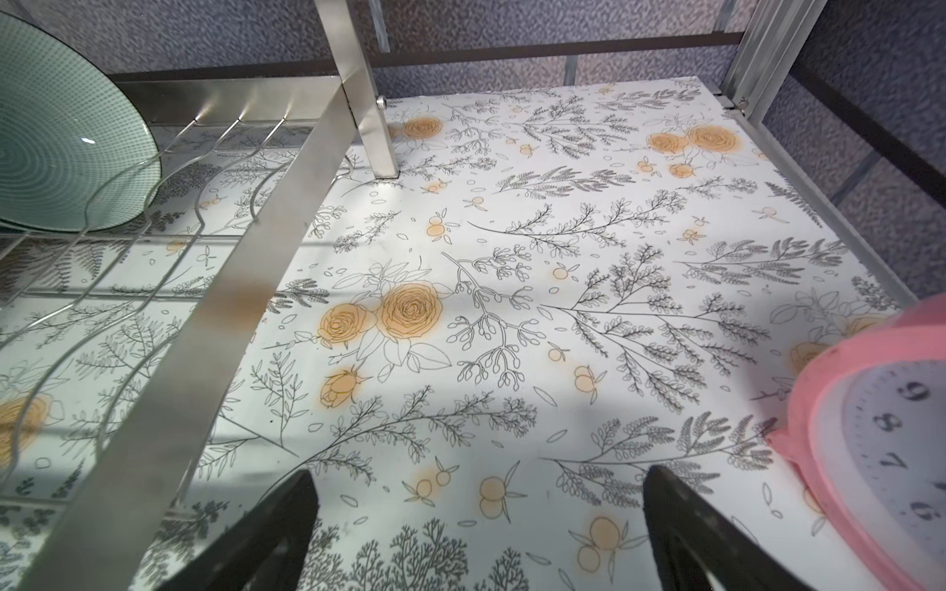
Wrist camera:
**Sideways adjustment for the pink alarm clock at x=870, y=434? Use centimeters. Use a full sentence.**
The left-right offset of the pink alarm clock at x=870, y=434 with respect to the end effector is 14 cm right.

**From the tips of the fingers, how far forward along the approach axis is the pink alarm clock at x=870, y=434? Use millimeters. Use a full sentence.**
The gripper's remaining advance to be level with the pink alarm clock at x=870, y=434 is 25 mm.

